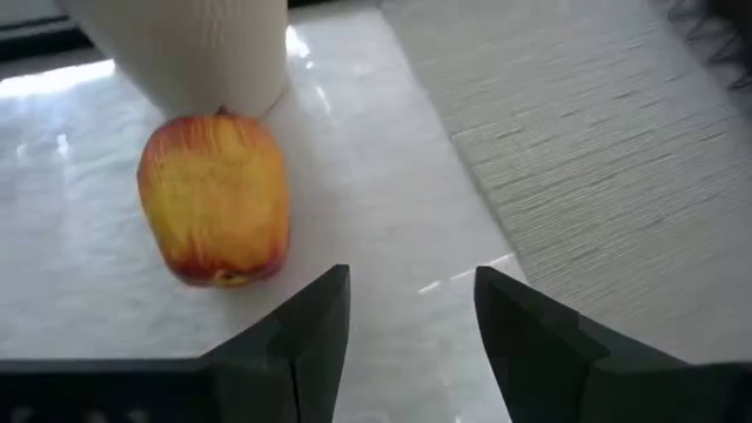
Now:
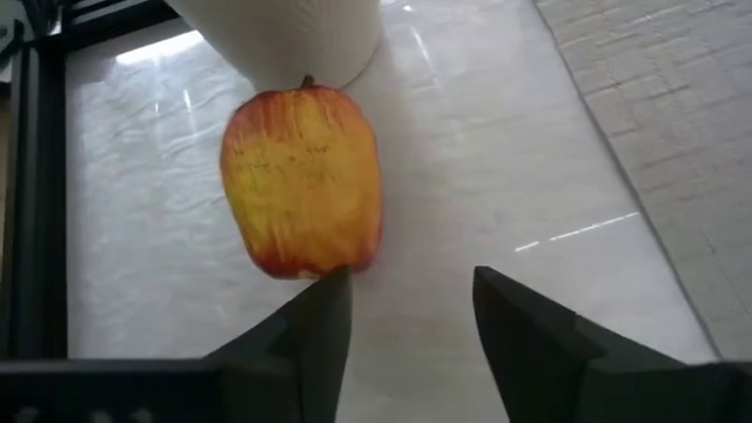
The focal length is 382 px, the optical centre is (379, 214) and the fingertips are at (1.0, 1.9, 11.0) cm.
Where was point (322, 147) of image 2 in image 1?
[238, 162]
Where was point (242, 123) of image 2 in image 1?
[163, 140]
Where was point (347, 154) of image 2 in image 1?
[260, 169]
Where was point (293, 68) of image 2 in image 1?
[207, 99]
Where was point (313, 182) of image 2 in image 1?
[230, 191]
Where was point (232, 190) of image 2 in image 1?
[150, 200]
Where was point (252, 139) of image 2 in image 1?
[173, 153]
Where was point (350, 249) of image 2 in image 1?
[265, 252]
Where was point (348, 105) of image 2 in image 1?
[261, 129]
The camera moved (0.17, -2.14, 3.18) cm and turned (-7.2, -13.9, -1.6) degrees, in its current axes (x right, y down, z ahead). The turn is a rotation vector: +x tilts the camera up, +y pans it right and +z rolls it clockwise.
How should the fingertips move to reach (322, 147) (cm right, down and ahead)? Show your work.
In image 1: (238, 162)
Lens distortion: small
Without the rotation = (238, 162) rotated by (7.2, 13.9, 1.6) degrees = (336, 114)
Disparity in y = 114 - 147 = -33 px
Pixels from centre = 114 - 214 = -100 px
Depth = (focal length · move down - pixels from centre · move ahead) / disparity = (382 · (-2.14) - (-100) · 3.18) / (-33) = (-817.48 - (-318)) / (-33) = -499.48 / (-33) = 15.1 cm
Right of the camera = (x - centre x) · depth / focal length = (322 - 379) · 15.1 / 382 = -2.3 cm
Down from the camera = (y - centre y) · depth / focal length = (147 - 214) · 15.1 / 382 = -2.6 cm
Offset = (right, down, depth) - fingertips = (-2.3, -2.6, 15.1) - (1.0, 1.9, 11.0) = (-3.3, -4.5, 4.1) cm
Would the fingertips close on that exact spot? no
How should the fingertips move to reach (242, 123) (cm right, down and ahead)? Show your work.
In image 1: (163, 140)
Lens distortion: small
Without the rotation = (163, 140) rotated by (7.2, 13.9, 1.6) degrees = (270, 94)
Disparity in y = 94 - 123 = -29 px
Pixels from centre = 94 - 214 = -120 px
Depth = (focal length · move down - pixels from centre · move ahead) / disparity = (382 · (-2.14) - (-120) · 3.18) / (-29) = (-817.48 - (-381.6)) / (-29) = -435.88 / (-29) = 15.0 cm
Right of the camera = (x - centre x) · depth / focal length = (242 - 379) · 15.0 / 382 = -5.4 cm
Down from the camera = (y - centre y) · depth / focal length = (123 - 214) · 15.0 / 382 = -3.6 cm
Offset = (right, down, depth) - fingertips = (-5.4, -3.6, 15.0) - (1.0, 1.9, 11.0) = (-6.4, -5.5, 4.0) cm
Would the fingertips close on that exact spot? no
